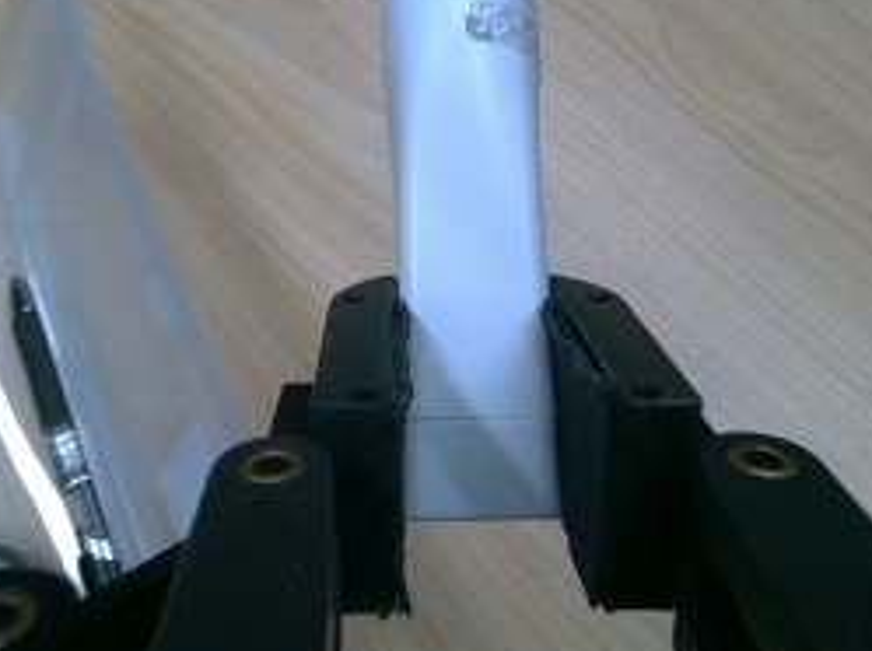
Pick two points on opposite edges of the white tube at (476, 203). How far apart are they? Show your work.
Actual size: about 1.9 cm
Edge pixels: (395, 206), (539, 201)
Size in pixels = sqrt((539 - 395)^2 + (206 - 201)^2) = 144 px
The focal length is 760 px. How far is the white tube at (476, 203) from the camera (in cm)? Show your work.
Depth = focal length * actual size / size in pixels = 760 * 1.9 / 144 = 10.0 cm
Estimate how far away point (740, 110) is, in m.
0.262
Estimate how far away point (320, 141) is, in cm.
26.3
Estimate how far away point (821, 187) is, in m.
0.249
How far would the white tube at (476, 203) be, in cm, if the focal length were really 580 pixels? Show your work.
Depth = focal length * actual size / size in pixels = 580 * 1.9 / 144 = 7.7 cm
